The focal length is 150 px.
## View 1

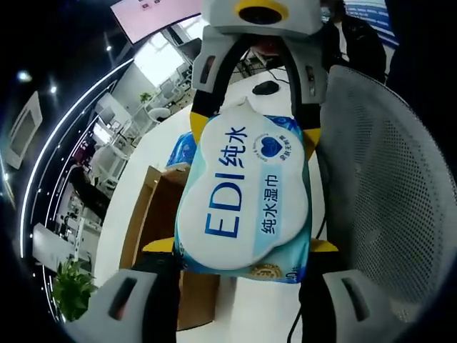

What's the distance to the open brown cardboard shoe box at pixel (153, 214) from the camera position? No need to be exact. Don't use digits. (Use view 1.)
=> Twenty-eight centimetres.
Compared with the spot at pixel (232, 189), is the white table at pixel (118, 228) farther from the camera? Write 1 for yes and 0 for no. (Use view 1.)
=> 1
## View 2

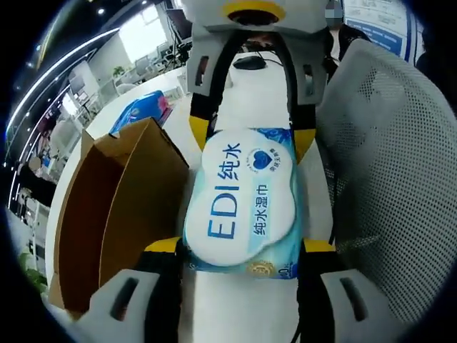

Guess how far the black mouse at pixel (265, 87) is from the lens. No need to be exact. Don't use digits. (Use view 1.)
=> Forty-five centimetres.
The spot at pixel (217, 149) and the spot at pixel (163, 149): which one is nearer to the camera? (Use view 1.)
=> The spot at pixel (217, 149).
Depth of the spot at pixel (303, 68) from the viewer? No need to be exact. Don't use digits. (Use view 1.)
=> Nine centimetres.
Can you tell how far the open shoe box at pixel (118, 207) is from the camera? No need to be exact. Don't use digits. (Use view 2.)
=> Eight centimetres.
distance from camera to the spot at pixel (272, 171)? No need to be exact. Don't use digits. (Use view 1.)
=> Nine centimetres.
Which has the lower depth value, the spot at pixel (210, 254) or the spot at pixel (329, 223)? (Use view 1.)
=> The spot at pixel (210, 254).
